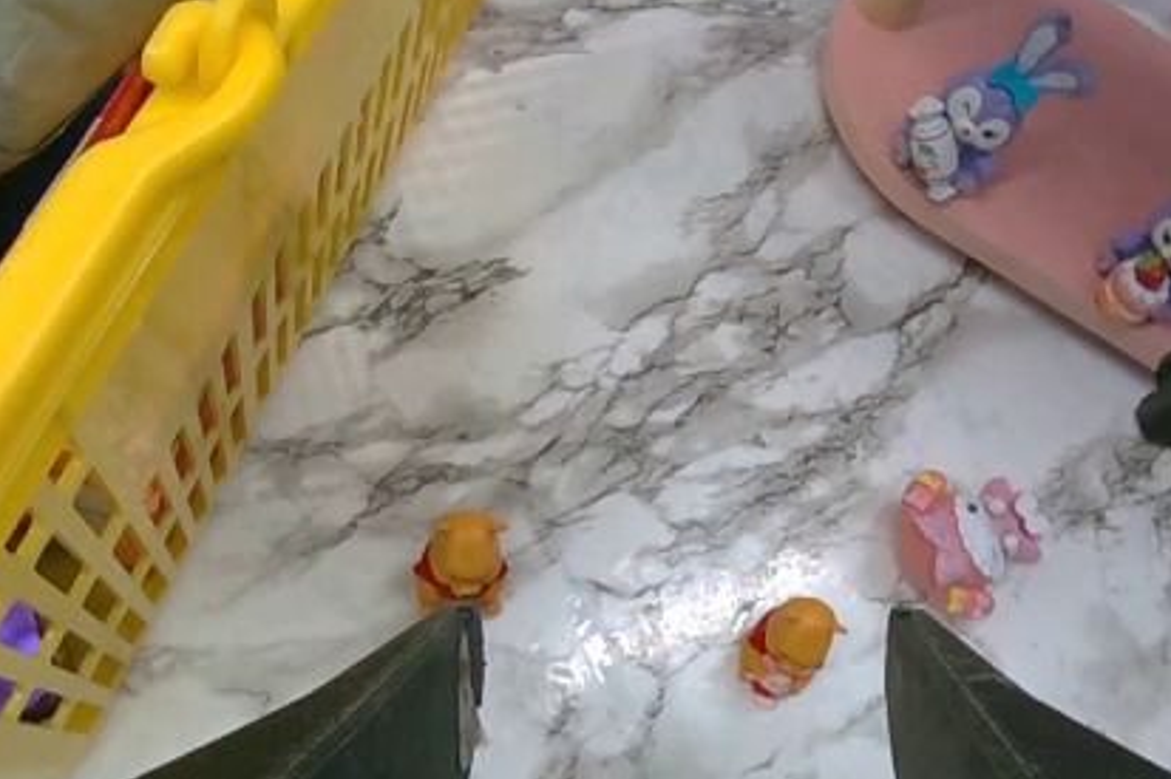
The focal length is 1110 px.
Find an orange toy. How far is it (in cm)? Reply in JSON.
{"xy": [789, 644], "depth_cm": 39.0}
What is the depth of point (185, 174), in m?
0.18
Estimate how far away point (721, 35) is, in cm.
52.7
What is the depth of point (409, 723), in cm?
11.8
